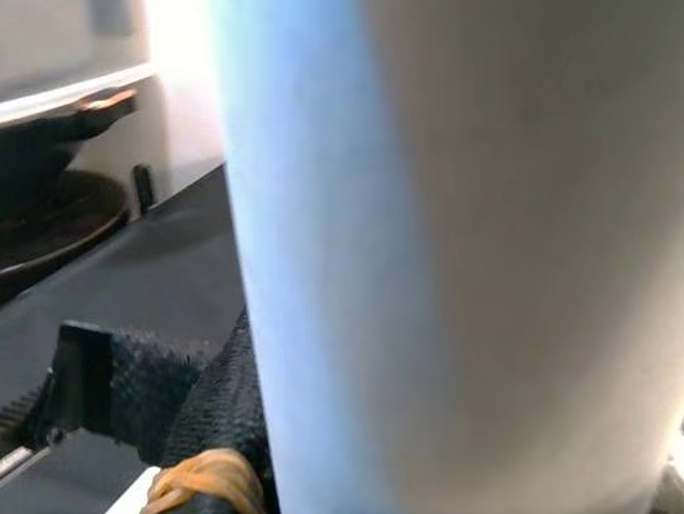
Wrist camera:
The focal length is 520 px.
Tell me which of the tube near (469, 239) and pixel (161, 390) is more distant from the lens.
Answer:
pixel (161, 390)
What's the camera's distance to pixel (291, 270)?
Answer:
5.2 centimetres
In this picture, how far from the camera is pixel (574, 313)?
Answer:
4.5 centimetres
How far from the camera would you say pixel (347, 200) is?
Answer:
4.5 centimetres
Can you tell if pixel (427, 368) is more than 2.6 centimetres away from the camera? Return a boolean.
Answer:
true
